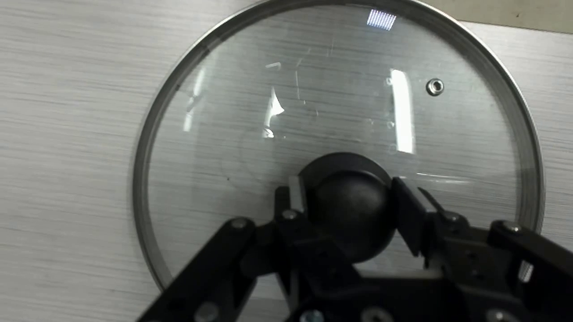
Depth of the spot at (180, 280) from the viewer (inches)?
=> Maybe 3.6 inches.
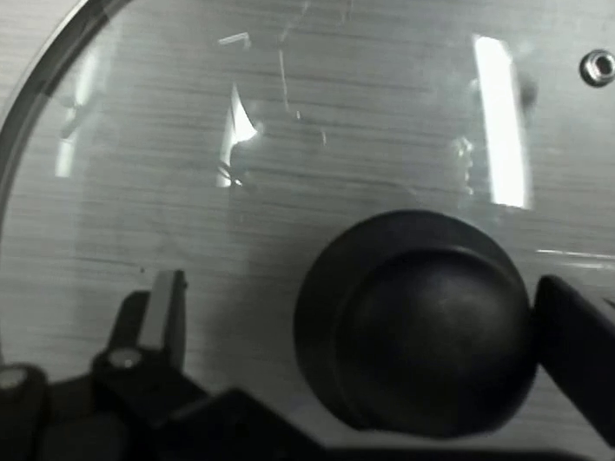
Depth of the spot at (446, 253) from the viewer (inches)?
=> Maybe 5.8 inches.
